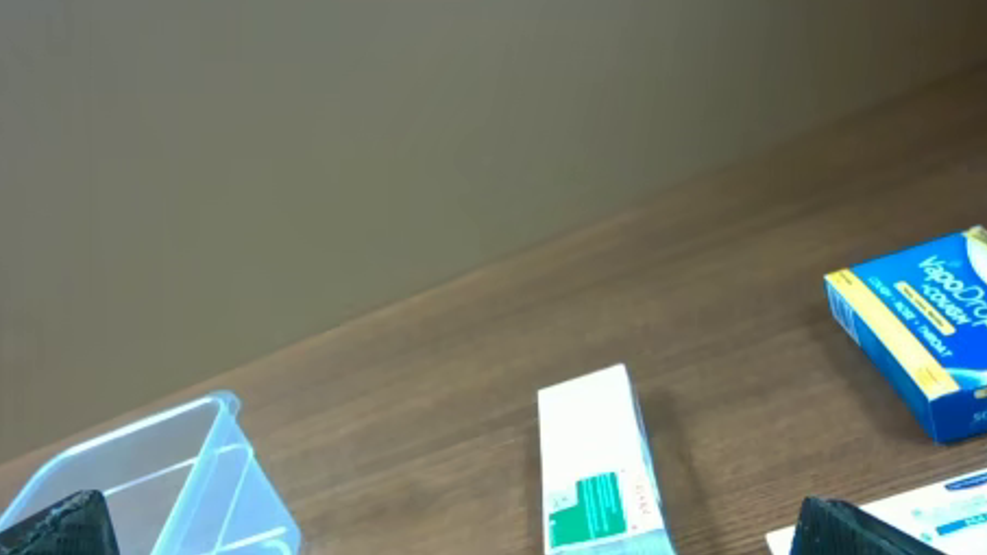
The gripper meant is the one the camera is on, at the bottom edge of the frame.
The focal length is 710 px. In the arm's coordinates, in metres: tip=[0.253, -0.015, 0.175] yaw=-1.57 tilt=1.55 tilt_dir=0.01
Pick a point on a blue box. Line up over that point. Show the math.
Blue box: at (985, 325)
Where the gripper would land: below the picture
Gap right in the picture ≈ 0.172 m
Gap up in the picture ≈ 0.197 m
Picture right, in the arm's axes = (cos(yaw), sin(yaw)) = (cos(-1.57), sin(-1.57)) = (0.001, -1.000)
Picture up, in the arm's axes = (-sin(yaw), cos(yaw)) = (1.000, 0.001)
Move = gap right × picture right + gap up × picture up = 0.172 × (0.001, -1.000) + 0.197 × (1.000, 0.001) = (0.197, -0.172) m
New position = tip + move = (0.253, -0.015) + (0.197, -0.172) = (0.450, -0.187) m
Distance to move = √(0.197² + (-0.172)²) = 0.262 m
Lined up to begin with (within 0.02 m)? 0.262 ≥ 0.02, so no
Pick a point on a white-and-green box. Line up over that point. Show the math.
White-and-green box: at (604, 477)
Where the gripper would land: below the picture
Gap right in the picture ≈ -0.005 m
Gap up in the picture ≈ 0.178 m
Picture right, in the arm's axes = (cos(yaw), sin(yaw)) = (cos(-1.57), sin(-1.57)) = (0.001, -1.000)
Picture up, in the arm's axes = (-sin(yaw), cos(yaw)) = (1.000, 0.001)
Move = gap right × picture right + gap up × picture up = -0.005 × (0.001, -1.000) + 0.178 × (1.000, 0.001) = (0.178, 0.005) m
New position = tip + move = (0.253, -0.015) + (0.178, 0.005) = (0.431, -0.010) m
Distance to move = √(0.178² + 0.005²) = 0.178 m
Lined up to begin with (within 0.02 m)? 0.178 ≥ 0.02, so no
